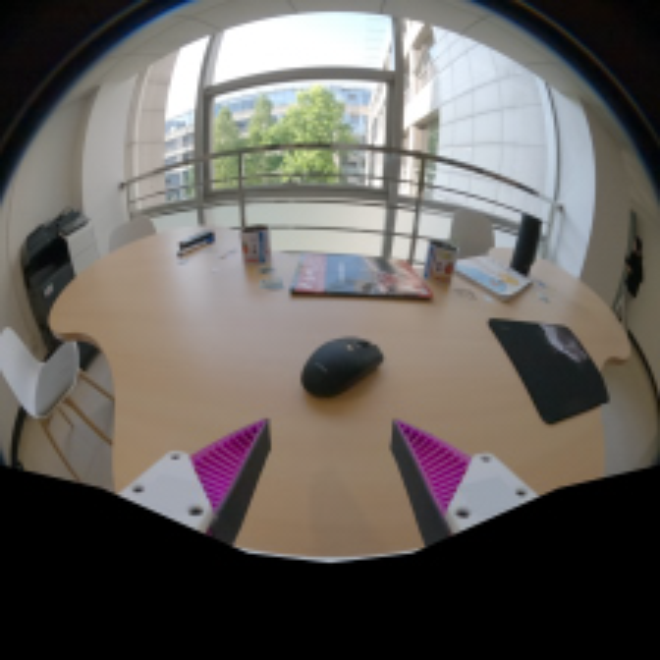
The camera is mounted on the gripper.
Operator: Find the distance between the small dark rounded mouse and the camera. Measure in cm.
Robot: around 29.0 cm
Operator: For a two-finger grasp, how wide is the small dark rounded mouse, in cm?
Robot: around 5.2 cm
